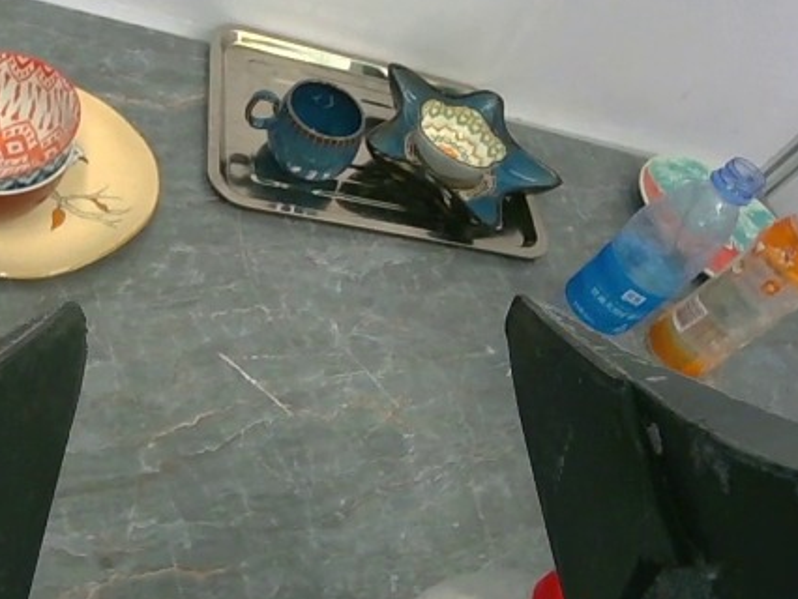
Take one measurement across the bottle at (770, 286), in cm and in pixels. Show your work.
Actual size ≈ 5.8 cm
Edge pixels: (745, 255), (791, 312)
Size in pixels = √((791 − 745)² + (312 − 255)²) = 73 px
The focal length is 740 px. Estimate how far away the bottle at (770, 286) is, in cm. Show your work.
Distance from the camera = focal length × actual size ÷ size in pixels = 740 × 5.8 ÷ 73 = 58.8 cm
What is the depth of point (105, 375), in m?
0.492
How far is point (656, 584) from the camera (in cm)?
8.9
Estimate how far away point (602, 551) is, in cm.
10.4
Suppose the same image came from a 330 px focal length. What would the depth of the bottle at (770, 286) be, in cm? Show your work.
Distance from the camera = focal length × actual size ÷ size in pixels = 330 × 5.8 ÷ 73 = 26.2 cm
